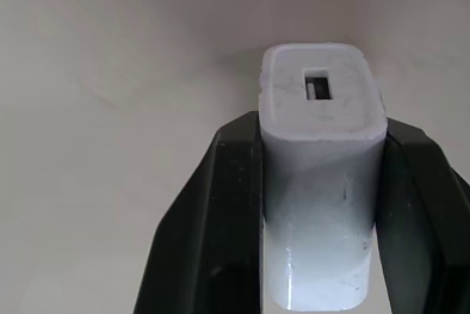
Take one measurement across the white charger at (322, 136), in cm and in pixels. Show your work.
Actual size: about 5.8 cm
Endpoints: (320, 43), (328, 309)
Size in pixels = sqrt((328 - 320)^2 + (309 - 43)^2) = 266 px
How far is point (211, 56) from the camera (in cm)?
11.6
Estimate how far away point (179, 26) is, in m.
0.112
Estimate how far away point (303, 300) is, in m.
0.102
